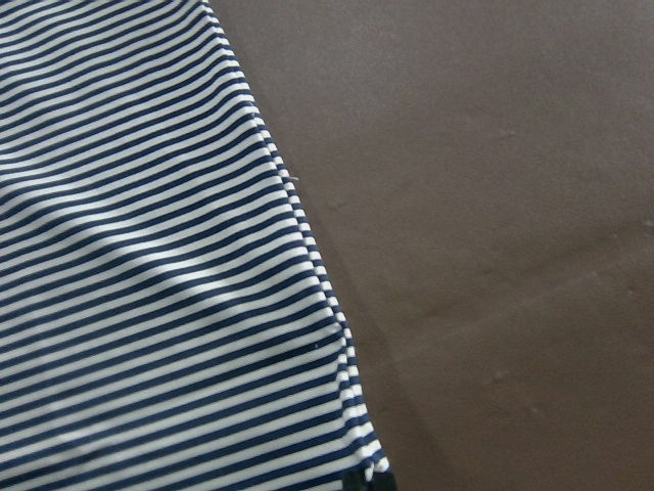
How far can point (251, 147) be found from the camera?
0.193 meters

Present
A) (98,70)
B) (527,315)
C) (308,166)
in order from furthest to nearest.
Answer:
(98,70), (308,166), (527,315)

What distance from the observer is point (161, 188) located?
0.198 meters

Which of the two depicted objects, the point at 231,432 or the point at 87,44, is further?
the point at 87,44

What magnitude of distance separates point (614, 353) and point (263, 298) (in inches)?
4.98

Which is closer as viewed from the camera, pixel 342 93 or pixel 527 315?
pixel 527 315

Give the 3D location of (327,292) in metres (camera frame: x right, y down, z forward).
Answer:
(0.000, 0.018, 0.174)

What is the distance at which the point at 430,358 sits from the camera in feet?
0.560

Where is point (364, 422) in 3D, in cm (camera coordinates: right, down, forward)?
(1.3, 6.2, 16.5)

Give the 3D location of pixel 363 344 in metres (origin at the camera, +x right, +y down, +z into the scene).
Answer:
(0.013, 0.037, 0.175)

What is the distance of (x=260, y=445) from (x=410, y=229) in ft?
0.316

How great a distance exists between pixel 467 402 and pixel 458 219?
0.067 m

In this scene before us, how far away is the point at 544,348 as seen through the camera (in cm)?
16.7

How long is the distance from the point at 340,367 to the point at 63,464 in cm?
11.0

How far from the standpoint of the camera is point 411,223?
0.602 ft

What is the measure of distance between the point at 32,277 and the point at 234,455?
4.41 inches

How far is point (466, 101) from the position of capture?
19.3cm

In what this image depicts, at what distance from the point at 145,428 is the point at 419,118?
0.526 ft

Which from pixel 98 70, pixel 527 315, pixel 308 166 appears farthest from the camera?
pixel 98 70

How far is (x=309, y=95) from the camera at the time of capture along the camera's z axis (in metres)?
0.203

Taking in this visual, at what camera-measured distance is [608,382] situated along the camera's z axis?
161 millimetres

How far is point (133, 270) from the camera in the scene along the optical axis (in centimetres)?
18.9

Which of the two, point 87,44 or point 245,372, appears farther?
point 87,44
